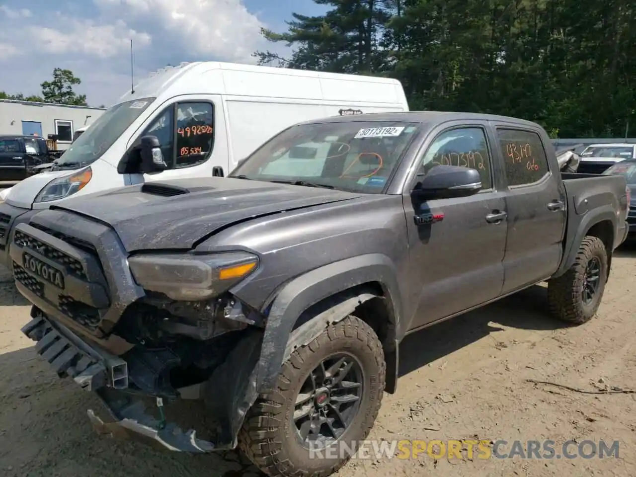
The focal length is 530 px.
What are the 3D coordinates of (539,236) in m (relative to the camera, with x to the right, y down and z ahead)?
(1.72, -0.01, 4.12)

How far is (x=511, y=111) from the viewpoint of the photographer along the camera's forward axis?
2855 centimetres

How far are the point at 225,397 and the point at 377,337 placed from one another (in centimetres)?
96

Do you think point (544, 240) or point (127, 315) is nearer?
point (127, 315)

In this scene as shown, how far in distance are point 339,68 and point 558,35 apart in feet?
41.6

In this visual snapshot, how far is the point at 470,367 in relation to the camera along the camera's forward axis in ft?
13.2

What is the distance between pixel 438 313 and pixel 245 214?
4.96ft

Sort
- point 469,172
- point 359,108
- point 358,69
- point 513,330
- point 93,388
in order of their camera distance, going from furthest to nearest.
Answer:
point 358,69 > point 359,108 > point 513,330 > point 469,172 > point 93,388

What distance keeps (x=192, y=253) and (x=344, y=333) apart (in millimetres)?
854

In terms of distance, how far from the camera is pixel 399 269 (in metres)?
2.93

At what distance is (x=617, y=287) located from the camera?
627 cm

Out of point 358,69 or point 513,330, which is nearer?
point 513,330

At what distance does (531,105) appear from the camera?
92.1 ft

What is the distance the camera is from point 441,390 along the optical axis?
11.9 ft

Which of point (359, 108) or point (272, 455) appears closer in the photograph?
point (272, 455)

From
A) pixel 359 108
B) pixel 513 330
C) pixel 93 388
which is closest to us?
pixel 93 388

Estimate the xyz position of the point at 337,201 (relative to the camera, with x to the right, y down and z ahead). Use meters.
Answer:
(0.10, -0.20, 2.84)

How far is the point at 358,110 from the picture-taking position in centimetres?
819

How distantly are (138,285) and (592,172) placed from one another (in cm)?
1244

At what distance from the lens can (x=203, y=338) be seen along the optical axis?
2.22 metres

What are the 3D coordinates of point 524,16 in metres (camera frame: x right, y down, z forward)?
(11.61, -12.48, 29.75)

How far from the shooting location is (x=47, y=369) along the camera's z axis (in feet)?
12.6

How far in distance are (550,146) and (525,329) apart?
5.42 feet
